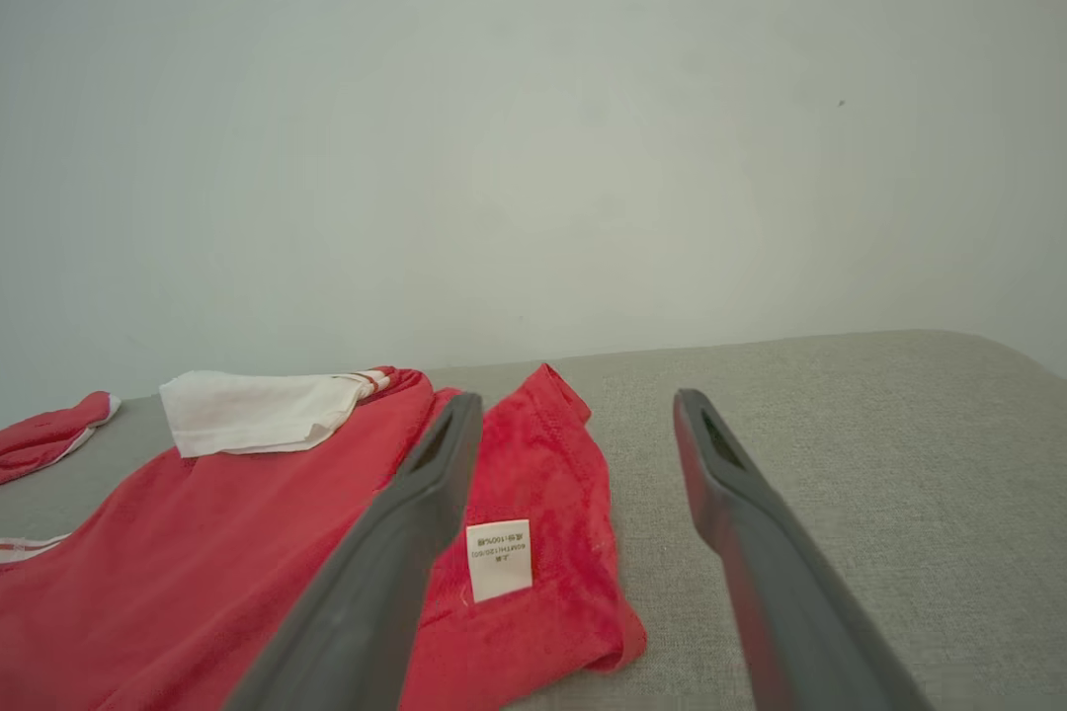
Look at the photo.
If the image were rotated by four quarter turns, would the red cloth at (x=51, y=437) sit on the left or right?
(A) left
(B) right

(A)

Want the red cloth at (x=51, y=437) closer to the image centre? Push it from which side, right or left?
(A) right
(B) left

(B)

